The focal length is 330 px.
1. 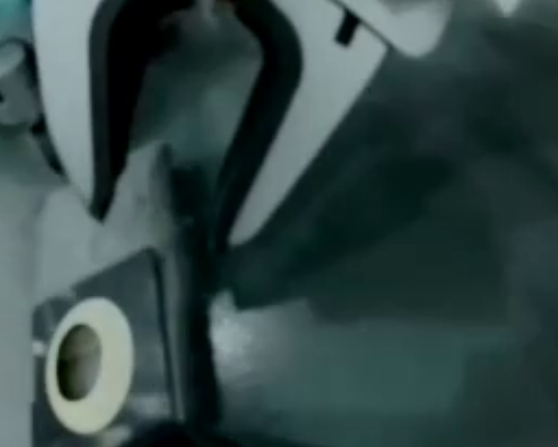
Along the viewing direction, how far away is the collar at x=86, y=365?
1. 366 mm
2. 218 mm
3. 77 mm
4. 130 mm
4

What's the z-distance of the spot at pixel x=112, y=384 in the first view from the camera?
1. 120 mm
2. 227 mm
1

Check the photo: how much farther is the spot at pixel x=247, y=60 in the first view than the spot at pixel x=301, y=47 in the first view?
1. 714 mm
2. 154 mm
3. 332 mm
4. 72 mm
2

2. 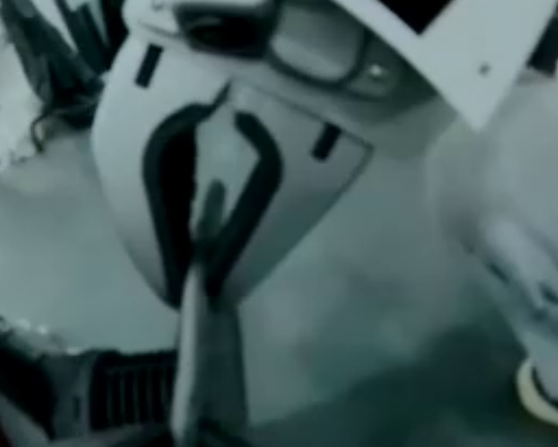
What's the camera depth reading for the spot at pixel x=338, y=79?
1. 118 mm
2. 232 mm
1

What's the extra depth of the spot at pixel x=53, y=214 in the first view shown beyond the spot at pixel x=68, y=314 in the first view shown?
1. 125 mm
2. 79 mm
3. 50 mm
3

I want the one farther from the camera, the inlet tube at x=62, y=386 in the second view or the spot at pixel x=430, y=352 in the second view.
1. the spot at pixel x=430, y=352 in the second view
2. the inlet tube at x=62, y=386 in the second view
1

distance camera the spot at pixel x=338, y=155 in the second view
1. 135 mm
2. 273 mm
1

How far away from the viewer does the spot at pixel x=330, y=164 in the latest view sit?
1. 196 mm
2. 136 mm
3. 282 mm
2

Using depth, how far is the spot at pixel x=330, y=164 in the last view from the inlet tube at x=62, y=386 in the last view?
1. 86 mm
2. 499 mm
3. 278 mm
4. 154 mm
4

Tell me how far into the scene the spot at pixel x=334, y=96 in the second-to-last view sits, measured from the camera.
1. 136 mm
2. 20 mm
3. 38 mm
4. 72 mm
1

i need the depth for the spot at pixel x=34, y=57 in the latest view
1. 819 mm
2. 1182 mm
2

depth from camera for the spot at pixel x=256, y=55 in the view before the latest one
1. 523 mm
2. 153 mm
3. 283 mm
3

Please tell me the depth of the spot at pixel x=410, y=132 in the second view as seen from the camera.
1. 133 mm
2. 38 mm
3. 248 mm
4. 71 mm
1

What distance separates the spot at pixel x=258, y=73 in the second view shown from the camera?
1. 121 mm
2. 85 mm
1

